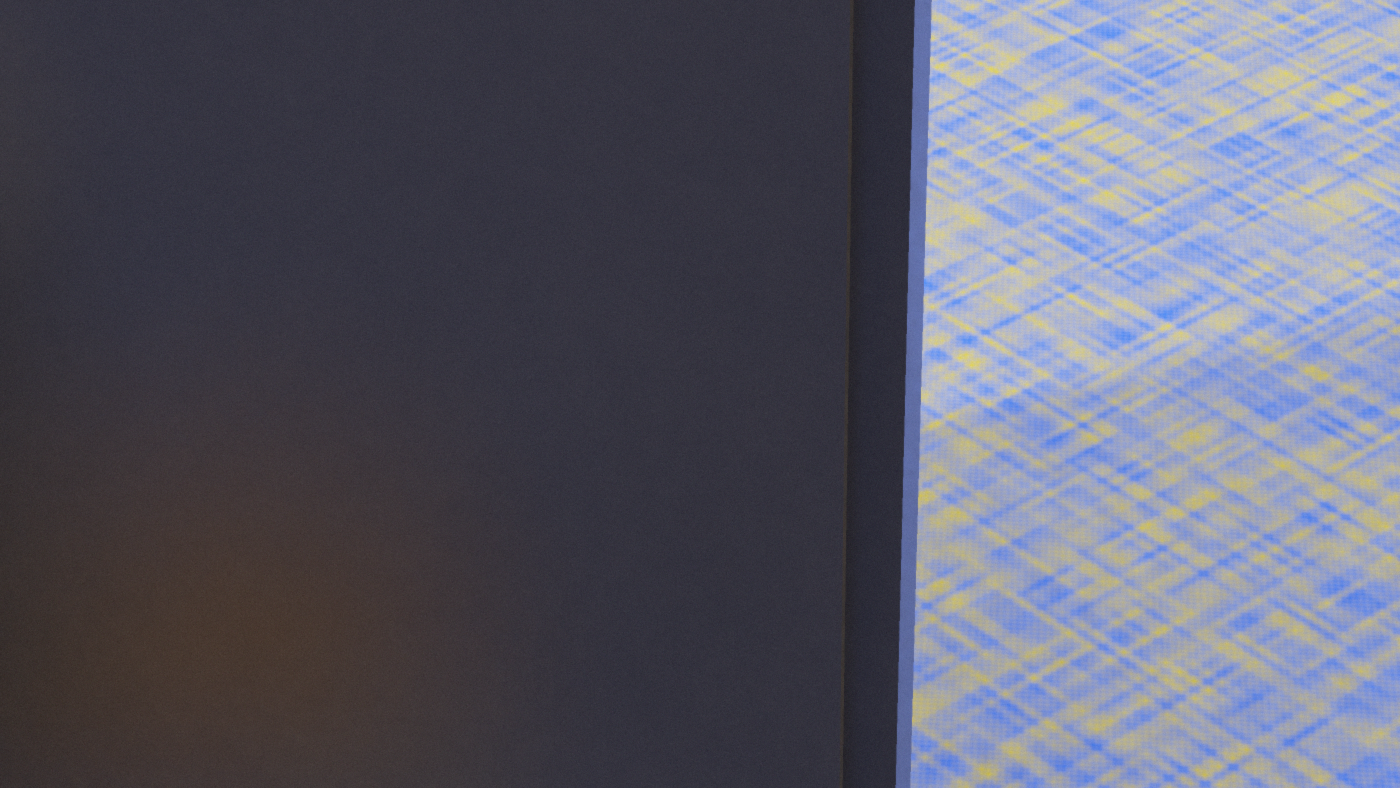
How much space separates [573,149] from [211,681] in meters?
0.10

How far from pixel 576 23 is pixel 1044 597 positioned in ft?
2.06

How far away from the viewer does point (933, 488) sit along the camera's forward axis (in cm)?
109.6

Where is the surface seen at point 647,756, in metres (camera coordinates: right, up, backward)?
(-0.007, -0.049, -0.503)

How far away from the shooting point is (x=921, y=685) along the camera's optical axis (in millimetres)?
1020

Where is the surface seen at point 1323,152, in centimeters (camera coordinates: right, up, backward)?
(21.0, 8.1, -125.5)

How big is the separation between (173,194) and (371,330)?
30 millimetres

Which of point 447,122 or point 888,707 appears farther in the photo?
point 888,707

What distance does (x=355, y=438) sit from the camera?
0.48m

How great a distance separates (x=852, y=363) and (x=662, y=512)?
31mm

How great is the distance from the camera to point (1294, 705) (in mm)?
1011

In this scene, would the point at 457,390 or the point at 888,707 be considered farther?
the point at 888,707

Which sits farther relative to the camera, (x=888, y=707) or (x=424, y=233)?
(x=888, y=707)

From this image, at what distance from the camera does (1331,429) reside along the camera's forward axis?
3.673 ft

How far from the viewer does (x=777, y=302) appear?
0.46m

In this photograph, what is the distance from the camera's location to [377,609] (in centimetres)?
49.2

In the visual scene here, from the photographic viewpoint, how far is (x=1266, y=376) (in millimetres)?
1144

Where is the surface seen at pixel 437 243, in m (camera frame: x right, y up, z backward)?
(-0.032, 0.019, -0.460)

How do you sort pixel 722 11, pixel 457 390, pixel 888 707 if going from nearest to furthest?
pixel 722 11
pixel 457 390
pixel 888 707

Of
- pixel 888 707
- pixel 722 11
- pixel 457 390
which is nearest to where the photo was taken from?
pixel 722 11

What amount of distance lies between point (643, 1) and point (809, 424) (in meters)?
0.06

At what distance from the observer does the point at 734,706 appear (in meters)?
0.50
